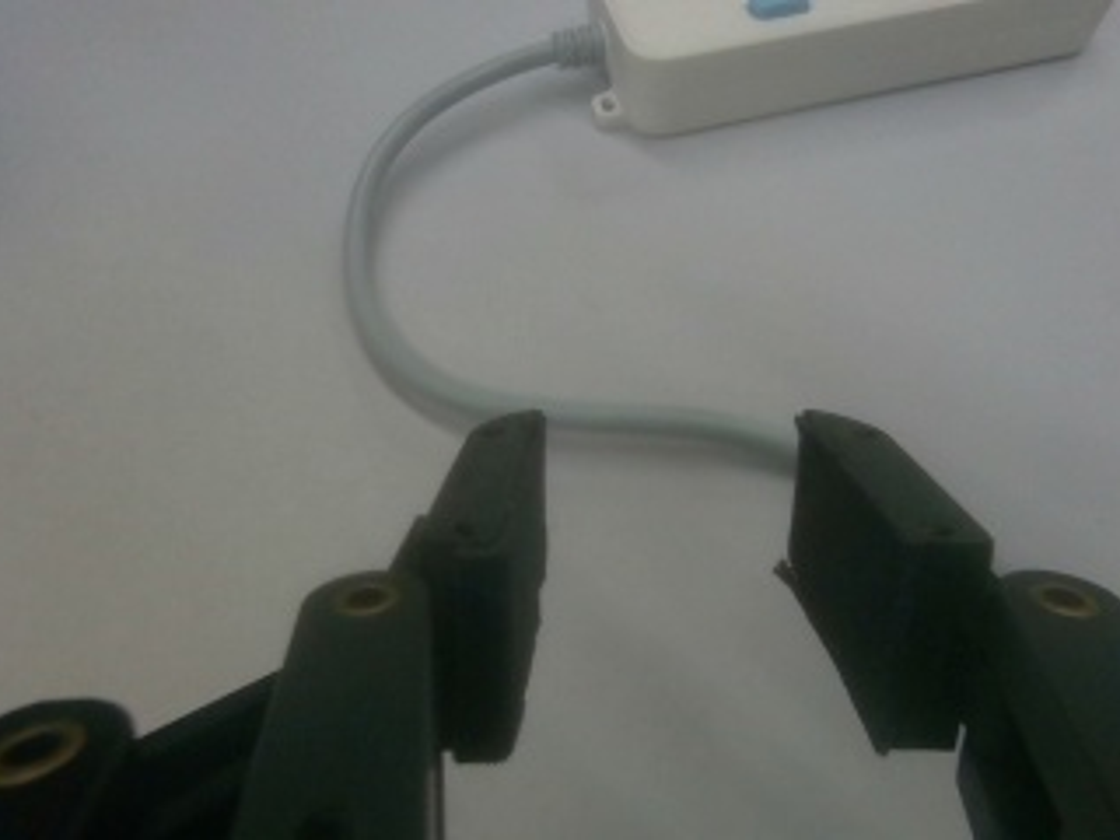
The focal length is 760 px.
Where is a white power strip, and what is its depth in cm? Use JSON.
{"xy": [715, 61], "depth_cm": 22.7}
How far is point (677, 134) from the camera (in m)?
0.246
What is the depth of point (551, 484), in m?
0.182
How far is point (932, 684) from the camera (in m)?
0.074
